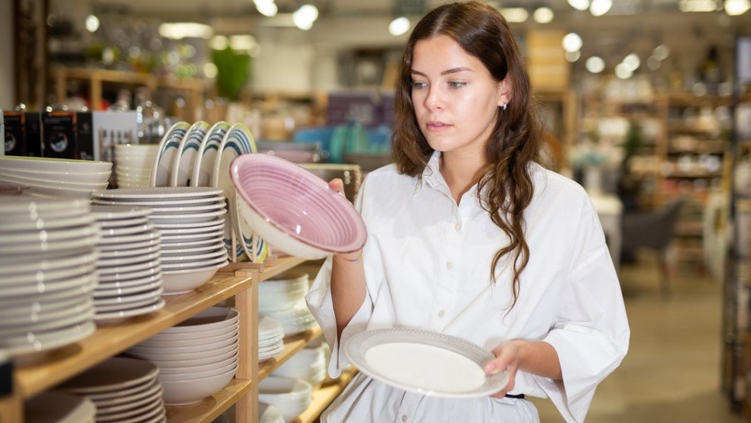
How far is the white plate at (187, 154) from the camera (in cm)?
162.7
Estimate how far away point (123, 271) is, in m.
1.146
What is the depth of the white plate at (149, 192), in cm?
135.4
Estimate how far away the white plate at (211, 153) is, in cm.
168.0
